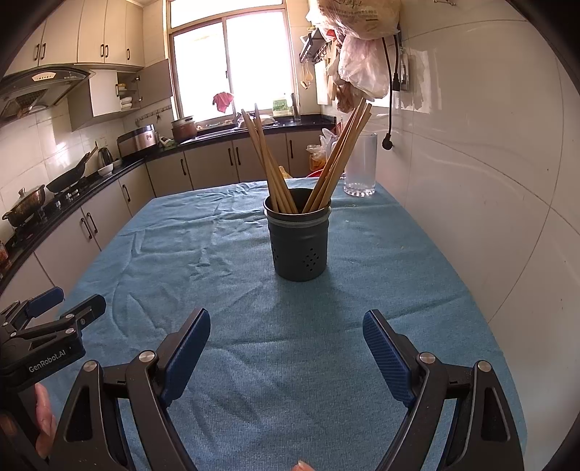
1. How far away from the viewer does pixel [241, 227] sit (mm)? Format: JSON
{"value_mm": 416}
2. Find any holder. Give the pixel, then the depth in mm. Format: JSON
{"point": [297, 244], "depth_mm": 255}
